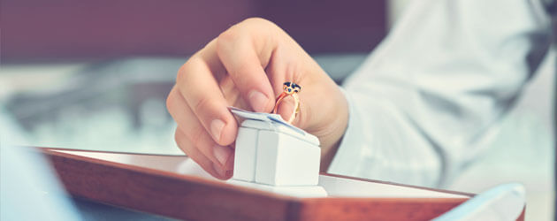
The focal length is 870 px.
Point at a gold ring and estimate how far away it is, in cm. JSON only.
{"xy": [293, 94], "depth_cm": 49.5}
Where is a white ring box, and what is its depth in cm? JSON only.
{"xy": [276, 155], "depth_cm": 42.4}
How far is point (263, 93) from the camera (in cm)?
51.5
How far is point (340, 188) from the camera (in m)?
0.450
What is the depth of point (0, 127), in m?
0.343
